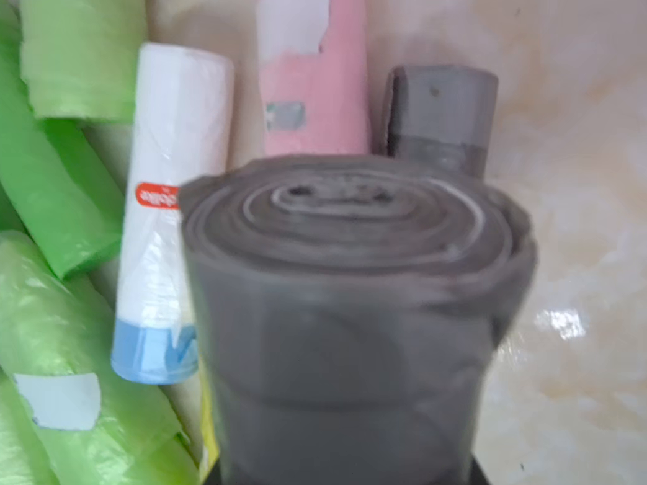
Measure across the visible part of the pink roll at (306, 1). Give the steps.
Real size ≈ 4.3 cm
Edge pixels: (257, 3), (365, 0)
Size in the image = sqrt((365 - 257)^2 + (3 - 0)^2) = 108 px
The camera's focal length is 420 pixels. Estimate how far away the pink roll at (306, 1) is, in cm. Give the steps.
Depth = focal length * real size / size in the image = 420 * 4.3 / 108 = 16.7 cm
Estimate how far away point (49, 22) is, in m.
0.18
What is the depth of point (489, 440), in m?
0.21
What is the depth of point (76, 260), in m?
0.20
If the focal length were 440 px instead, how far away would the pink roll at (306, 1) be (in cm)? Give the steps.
Depth = focal length * real size / size in the image = 440 * 4.3 / 108 = 17.5 cm
